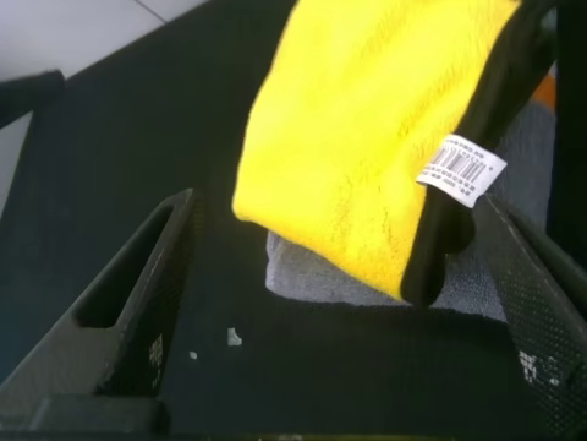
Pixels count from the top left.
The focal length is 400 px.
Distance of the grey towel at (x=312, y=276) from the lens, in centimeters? 22.5 centimetres
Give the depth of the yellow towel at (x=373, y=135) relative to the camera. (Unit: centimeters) 18.1 centimetres
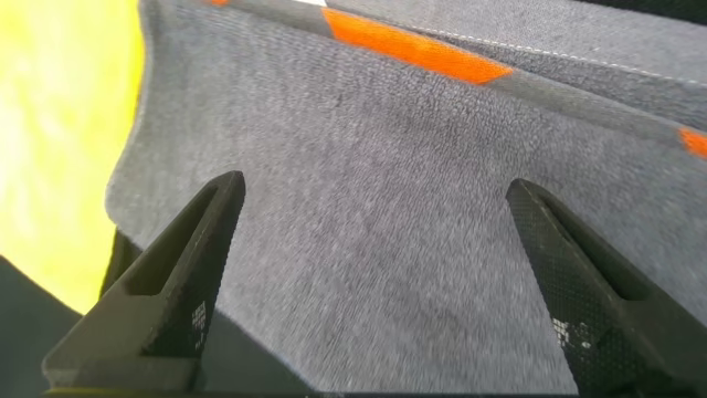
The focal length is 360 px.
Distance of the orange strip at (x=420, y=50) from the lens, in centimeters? 15.8 centimetres
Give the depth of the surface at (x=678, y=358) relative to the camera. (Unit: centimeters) 6.4 centimetres
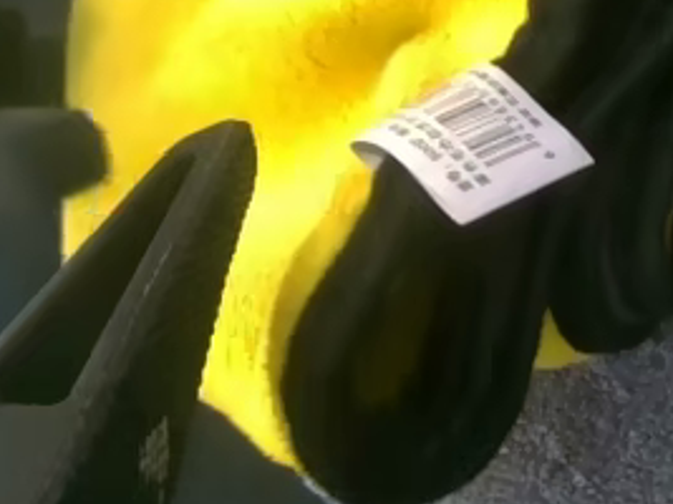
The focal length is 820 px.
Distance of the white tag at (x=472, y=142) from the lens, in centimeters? 10.1 centimetres
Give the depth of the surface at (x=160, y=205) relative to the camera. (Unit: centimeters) 10.8 centimetres
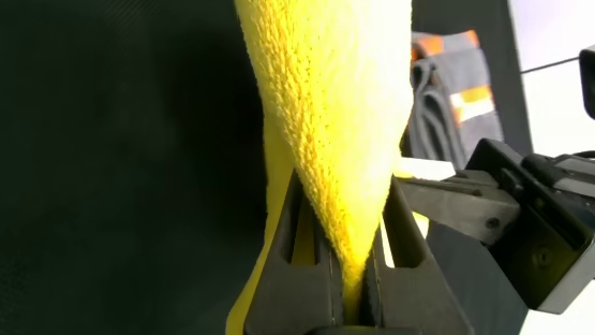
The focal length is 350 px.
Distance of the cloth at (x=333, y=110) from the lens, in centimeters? 7.3 centimetres
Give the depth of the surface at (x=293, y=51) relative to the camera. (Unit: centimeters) 7.2 centimetres
